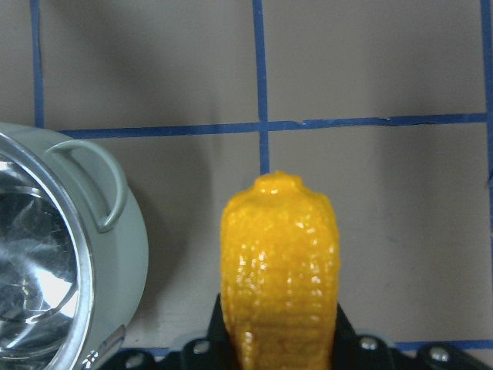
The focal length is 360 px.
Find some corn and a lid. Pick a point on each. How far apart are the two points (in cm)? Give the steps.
Corn: pixel (280, 234), depth: about 13.1 cm
Lid: pixel (41, 235), depth: about 33.2 cm
Gap across the image: about 20.9 cm
Depth gap = 33.2 - 13.1 = 20.1 cm
Distance = sqrt(gap across the image^2 + depth gap^2) = sqrt(20.9^2 + 20.1^2) = 29.0 cm
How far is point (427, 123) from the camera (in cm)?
36.5
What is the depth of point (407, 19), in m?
0.364
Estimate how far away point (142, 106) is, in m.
0.376
